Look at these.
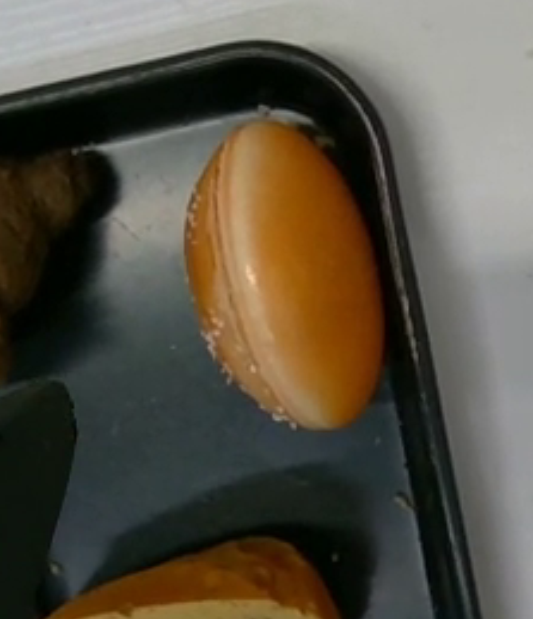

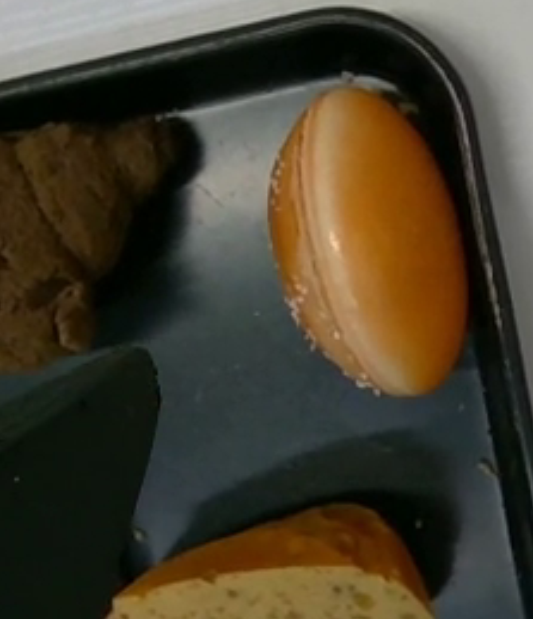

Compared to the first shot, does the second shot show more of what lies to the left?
yes
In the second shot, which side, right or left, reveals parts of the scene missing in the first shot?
left
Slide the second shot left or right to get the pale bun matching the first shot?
left
